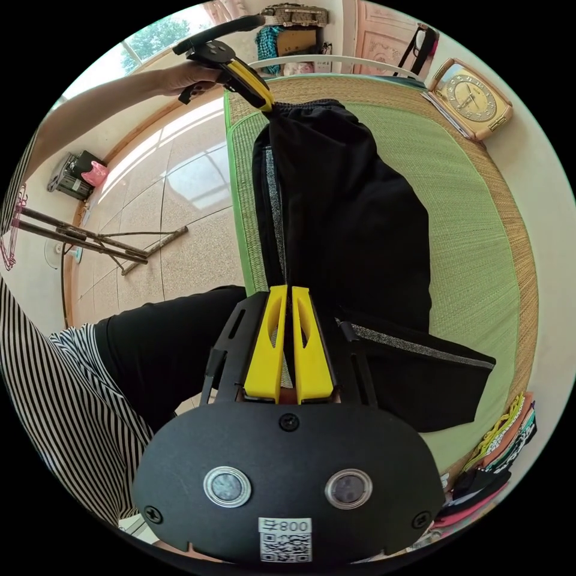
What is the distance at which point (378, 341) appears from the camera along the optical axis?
14.4 centimetres

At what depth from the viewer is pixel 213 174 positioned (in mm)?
703

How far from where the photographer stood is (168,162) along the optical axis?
76.9cm

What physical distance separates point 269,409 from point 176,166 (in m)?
1.327

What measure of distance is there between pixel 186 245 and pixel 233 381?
827 mm

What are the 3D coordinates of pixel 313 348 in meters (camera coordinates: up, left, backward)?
(-0.026, -0.011, -0.075)

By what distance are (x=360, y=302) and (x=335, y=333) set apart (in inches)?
3.29

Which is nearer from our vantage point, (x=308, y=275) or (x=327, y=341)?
(x=327, y=341)

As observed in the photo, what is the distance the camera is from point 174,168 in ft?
2.467

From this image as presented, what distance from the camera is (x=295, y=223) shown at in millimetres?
145

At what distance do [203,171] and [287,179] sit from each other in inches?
36.34

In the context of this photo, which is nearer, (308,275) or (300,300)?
(300,300)

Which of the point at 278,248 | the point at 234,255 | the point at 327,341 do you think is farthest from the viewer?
the point at 234,255

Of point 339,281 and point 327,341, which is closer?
point 327,341

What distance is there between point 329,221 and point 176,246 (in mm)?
824

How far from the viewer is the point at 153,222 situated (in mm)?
732

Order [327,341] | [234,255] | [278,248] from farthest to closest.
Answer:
1. [234,255]
2. [278,248]
3. [327,341]

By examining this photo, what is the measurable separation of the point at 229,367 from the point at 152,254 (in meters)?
0.999

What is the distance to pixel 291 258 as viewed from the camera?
145 mm

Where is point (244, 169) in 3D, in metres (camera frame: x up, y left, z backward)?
(0.161, 0.058, -0.180)

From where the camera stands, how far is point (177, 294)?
691 mm

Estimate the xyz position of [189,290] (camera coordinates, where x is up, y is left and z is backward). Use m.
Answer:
(0.011, 0.451, -0.685)

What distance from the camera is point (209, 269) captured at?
67.6 centimetres
